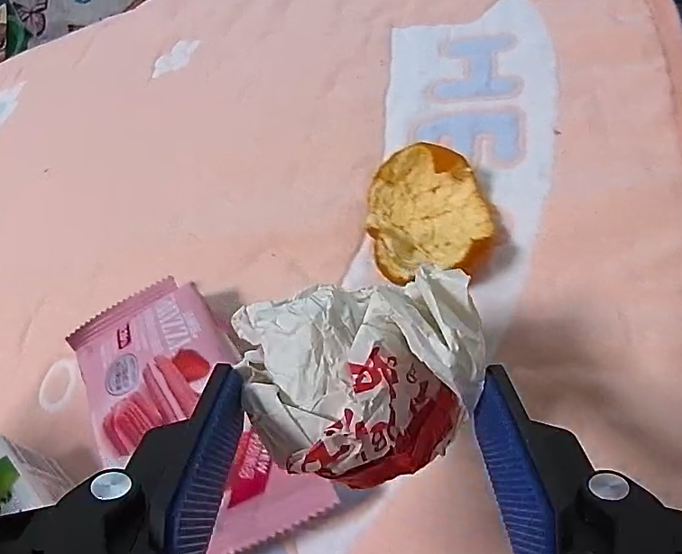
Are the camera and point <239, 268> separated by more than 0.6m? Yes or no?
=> no
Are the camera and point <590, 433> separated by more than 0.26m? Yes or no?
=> no
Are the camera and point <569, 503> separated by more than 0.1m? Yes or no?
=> no
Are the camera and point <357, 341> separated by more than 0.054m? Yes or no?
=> yes
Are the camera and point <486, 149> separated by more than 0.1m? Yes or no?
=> yes
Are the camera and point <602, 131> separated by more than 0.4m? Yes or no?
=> no
